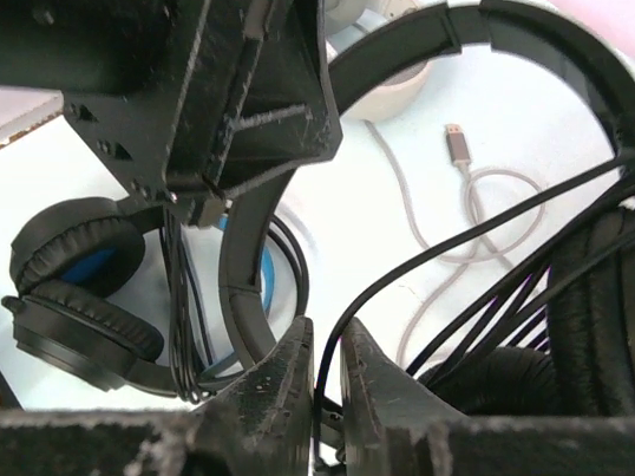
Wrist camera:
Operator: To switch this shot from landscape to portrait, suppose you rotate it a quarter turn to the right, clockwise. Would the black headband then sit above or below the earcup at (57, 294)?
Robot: below
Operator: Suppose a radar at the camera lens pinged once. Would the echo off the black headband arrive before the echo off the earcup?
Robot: yes
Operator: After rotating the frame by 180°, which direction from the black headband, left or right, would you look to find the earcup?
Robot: right
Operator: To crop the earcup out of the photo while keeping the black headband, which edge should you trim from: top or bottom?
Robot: bottom
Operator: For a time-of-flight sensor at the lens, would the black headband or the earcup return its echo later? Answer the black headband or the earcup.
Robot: the earcup
